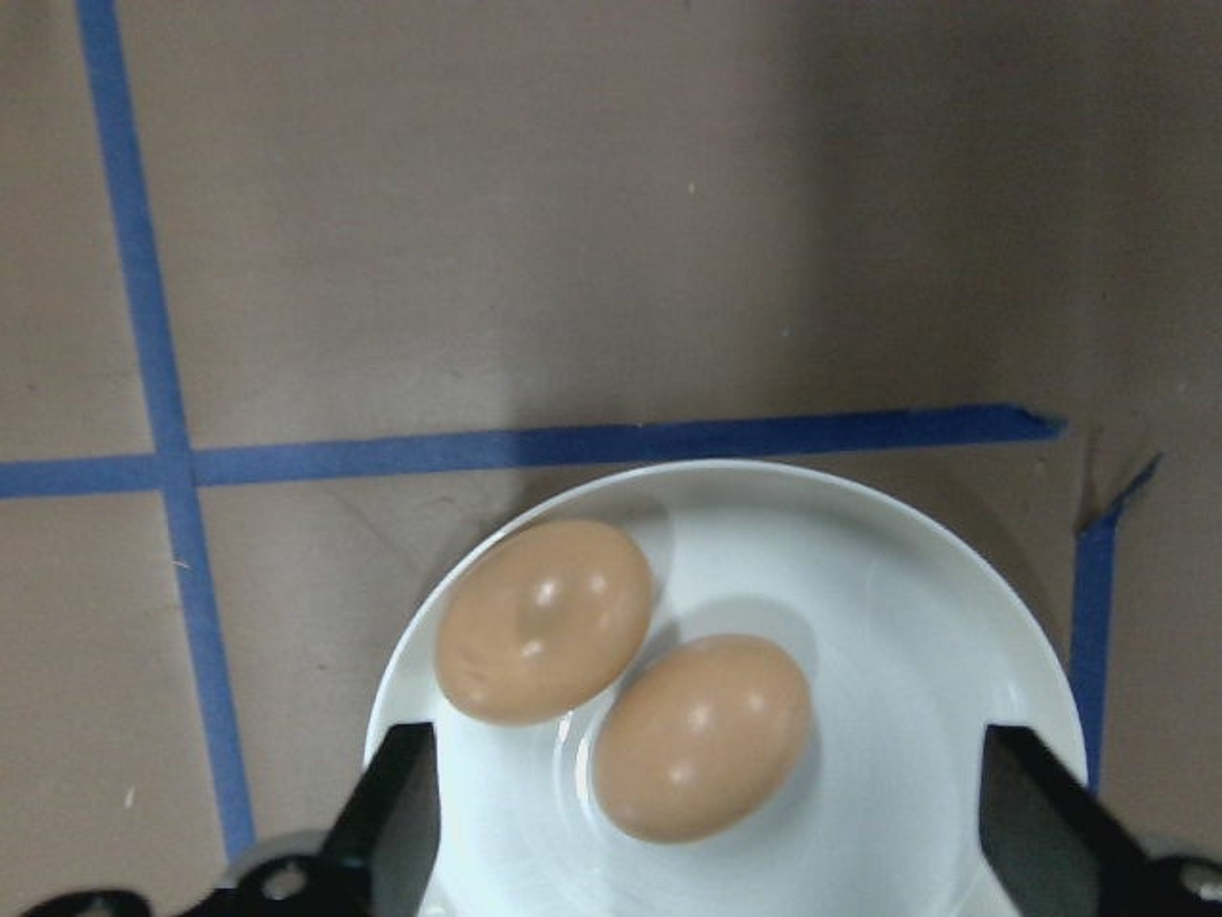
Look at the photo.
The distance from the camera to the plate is 9.0 inches.
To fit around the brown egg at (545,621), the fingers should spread 2.2 inches.
